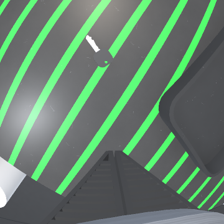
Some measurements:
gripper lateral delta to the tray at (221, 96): 22 cm right.
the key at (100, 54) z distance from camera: 21 cm.
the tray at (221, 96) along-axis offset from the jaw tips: 15 cm.
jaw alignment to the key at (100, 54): 0 cm left, 4 cm up.
